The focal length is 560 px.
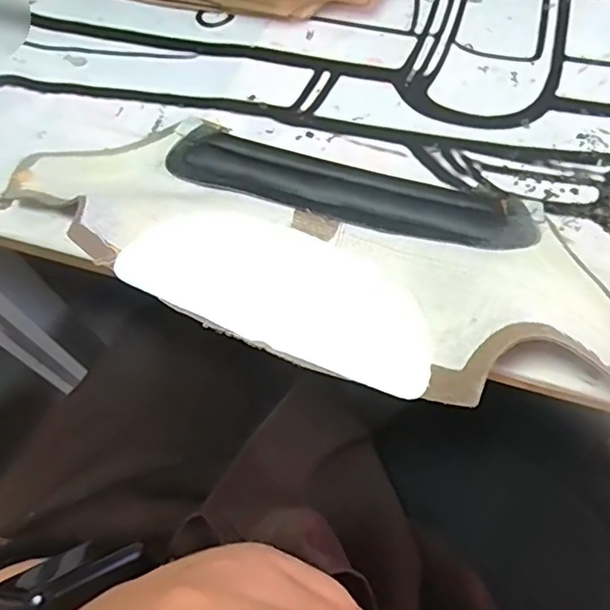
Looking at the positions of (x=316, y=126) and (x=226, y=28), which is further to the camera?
(x=226, y=28)

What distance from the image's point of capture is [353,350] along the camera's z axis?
292 millimetres

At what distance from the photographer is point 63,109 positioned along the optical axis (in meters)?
0.413

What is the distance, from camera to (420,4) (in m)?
0.432

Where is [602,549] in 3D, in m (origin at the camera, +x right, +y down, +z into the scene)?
(0.222, 0.182, 0.422)

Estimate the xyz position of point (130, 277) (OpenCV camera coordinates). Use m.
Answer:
(-0.092, -0.015, 0.304)

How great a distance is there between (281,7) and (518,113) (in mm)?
194

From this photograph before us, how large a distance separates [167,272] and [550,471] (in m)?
0.318

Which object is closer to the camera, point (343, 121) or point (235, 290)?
point (235, 290)

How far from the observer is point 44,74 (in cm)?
43.4

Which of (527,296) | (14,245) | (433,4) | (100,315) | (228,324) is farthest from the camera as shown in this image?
(100,315)

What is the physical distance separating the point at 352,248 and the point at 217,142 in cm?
12.3

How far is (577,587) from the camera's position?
1.361ft

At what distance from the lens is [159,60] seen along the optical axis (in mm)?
430

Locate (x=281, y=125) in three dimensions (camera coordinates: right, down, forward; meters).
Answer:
(-0.016, -0.124, 0.383)

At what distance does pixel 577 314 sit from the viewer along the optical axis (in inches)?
10.37

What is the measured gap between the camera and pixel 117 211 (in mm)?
319

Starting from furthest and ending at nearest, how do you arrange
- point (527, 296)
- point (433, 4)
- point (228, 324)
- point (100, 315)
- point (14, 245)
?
point (100, 315) > point (433, 4) > point (14, 245) > point (228, 324) > point (527, 296)

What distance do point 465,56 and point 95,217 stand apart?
285mm

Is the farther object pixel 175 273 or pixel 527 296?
pixel 175 273

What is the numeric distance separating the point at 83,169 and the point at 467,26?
0.302 m

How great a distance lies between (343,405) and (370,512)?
0.117 meters

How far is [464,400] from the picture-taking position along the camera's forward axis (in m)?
0.263
